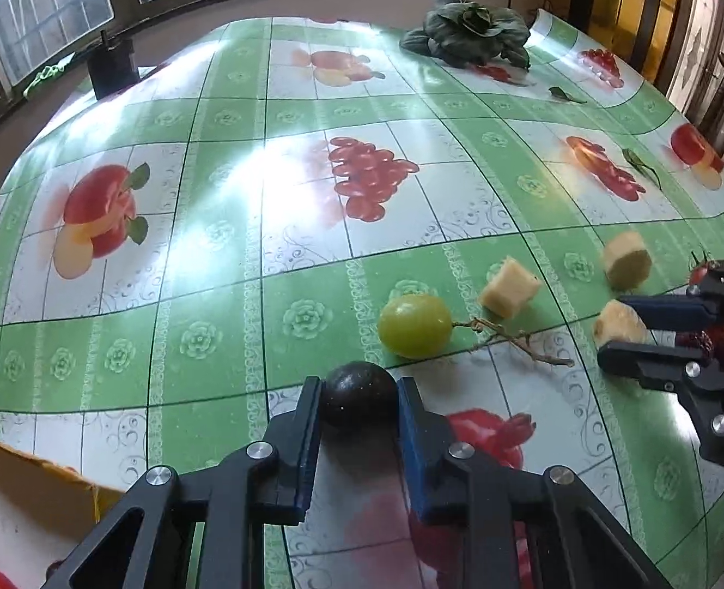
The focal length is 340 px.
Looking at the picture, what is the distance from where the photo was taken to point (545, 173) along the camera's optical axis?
8.18 inches

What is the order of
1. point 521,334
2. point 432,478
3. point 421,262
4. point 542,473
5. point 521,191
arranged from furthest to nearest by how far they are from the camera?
point 521,191 → point 421,262 → point 521,334 → point 542,473 → point 432,478

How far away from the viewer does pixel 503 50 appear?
340mm

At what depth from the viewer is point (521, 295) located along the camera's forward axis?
129 millimetres

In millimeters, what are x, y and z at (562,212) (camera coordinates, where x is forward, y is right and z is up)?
(185, 129, 54)

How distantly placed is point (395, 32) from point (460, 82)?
183 mm

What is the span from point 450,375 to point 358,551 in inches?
3.09

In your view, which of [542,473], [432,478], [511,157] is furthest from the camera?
[511,157]

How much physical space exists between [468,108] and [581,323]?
0.220 meters

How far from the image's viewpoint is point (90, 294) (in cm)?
15.4

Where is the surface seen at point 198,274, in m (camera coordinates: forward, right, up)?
(0.165, -0.088, 0.012)

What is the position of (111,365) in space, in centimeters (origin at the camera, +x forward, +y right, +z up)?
(13.6, -13.0, -3.5)

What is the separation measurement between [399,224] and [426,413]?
10.9 centimetres

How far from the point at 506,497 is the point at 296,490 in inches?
1.91

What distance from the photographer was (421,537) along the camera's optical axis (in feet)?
0.316

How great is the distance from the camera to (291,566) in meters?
0.090

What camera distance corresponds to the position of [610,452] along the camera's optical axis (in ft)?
0.347

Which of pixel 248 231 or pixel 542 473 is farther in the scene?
pixel 248 231

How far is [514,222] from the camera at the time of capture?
0.583ft

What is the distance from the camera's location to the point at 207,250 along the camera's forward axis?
17.4cm

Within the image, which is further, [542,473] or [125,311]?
[125,311]

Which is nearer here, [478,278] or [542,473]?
[542,473]

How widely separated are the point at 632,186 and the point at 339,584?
337mm
